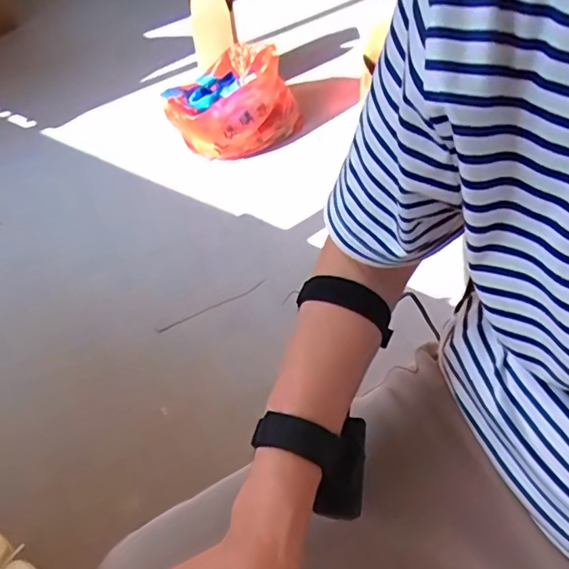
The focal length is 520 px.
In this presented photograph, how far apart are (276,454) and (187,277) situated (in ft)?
3.001

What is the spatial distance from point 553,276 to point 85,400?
1.177 m

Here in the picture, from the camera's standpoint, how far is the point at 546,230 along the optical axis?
9.79 inches

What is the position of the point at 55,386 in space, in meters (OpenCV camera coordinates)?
(-0.521, 0.232, 1.187)

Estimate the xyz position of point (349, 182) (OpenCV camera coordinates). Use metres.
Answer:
(0.042, -0.066, 0.336)

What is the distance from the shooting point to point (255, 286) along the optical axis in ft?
4.244

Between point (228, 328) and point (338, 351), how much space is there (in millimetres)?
928

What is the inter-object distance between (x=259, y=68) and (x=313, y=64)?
372 mm

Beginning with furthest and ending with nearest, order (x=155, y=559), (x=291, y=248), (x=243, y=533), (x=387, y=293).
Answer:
(x=291, y=248)
(x=155, y=559)
(x=387, y=293)
(x=243, y=533)

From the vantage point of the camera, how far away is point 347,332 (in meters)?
0.373

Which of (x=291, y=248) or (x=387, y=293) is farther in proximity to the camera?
(x=291, y=248)

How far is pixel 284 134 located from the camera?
5.305 ft

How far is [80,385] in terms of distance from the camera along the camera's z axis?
47.93 inches

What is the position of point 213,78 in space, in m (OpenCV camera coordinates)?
(-0.221, -0.635, 1.615)

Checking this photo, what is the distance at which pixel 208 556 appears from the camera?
32.4 cm

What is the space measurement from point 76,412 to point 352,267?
1.045m

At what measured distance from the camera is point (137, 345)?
120.9 centimetres

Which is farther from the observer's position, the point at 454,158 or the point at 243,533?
the point at 243,533

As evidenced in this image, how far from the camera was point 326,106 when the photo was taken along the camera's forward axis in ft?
5.724

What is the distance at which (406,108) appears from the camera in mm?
246

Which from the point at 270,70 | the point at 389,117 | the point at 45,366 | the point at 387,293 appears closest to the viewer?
the point at 389,117
